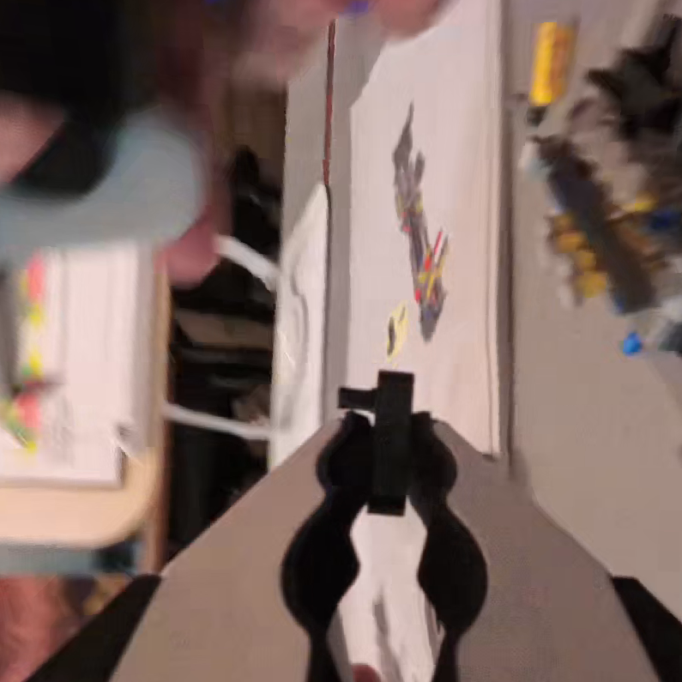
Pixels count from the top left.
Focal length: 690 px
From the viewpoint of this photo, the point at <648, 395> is 19 cm away.
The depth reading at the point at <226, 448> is 218 cm.
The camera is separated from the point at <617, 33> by 24 cm.
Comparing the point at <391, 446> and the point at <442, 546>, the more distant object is the point at <391, 446>.
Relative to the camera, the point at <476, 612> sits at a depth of 8 cm.
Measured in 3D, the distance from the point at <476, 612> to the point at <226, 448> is 216 cm.
